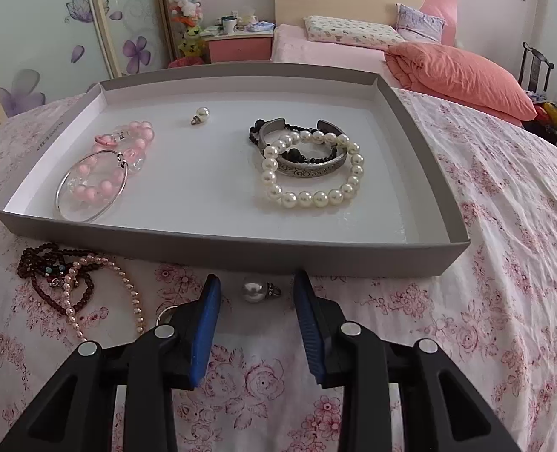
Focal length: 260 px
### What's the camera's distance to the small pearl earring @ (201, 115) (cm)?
21.0 cm

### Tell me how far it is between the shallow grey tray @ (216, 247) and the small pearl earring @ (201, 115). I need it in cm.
15.1 cm

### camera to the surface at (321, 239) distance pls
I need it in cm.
14.6 cm

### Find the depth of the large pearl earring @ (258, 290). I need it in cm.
12.0 cm

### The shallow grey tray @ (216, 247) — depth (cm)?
11.0 cm

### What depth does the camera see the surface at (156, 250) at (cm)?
12.0 cm

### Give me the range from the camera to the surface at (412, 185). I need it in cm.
16.7 cm

